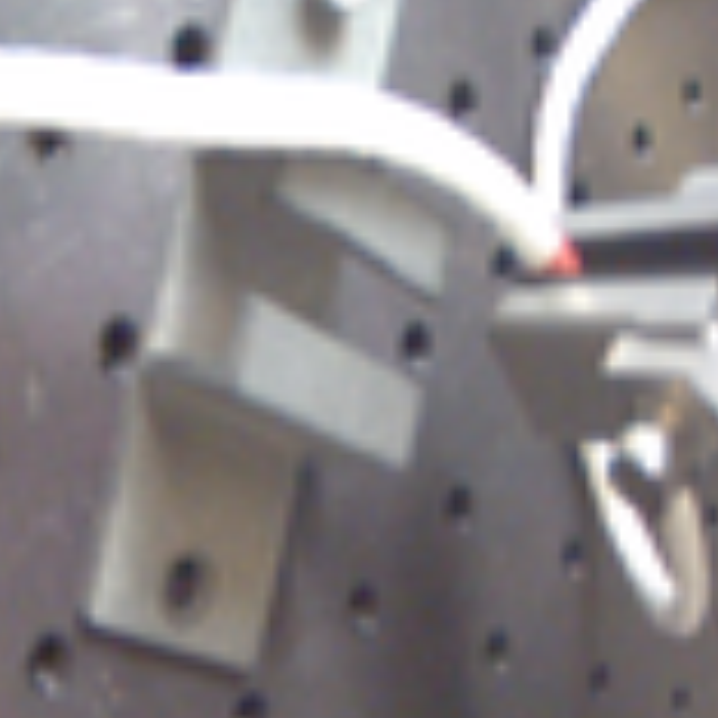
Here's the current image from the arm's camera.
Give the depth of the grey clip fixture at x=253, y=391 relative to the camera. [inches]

4.6 inches

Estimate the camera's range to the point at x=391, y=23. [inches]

6.2 inches

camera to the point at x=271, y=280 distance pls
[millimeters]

145 millimeters

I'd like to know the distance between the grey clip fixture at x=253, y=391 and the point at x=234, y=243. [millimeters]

30 millimeters

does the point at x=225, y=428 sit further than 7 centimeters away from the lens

Yes

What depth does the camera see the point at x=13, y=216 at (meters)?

0.124 meters

